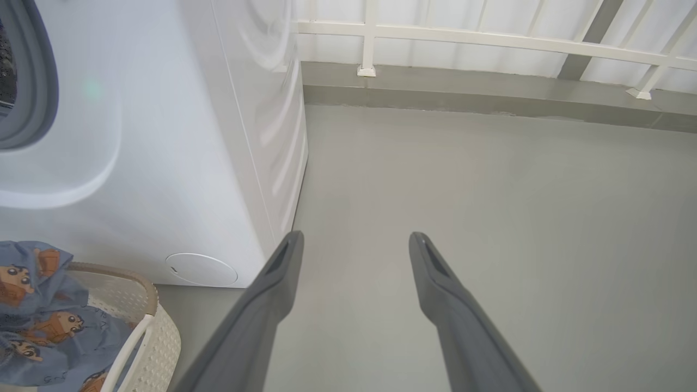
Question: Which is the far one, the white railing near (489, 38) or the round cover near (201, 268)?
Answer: It's the white railing.

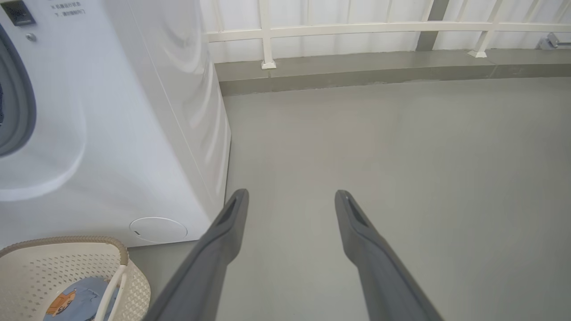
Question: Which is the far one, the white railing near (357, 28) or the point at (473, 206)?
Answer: It's the white railing near (357, 28).

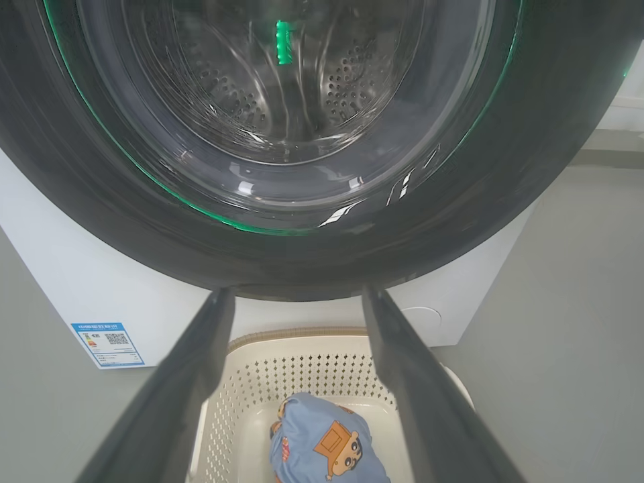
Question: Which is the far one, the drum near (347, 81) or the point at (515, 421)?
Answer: It's the point at (515, 421).

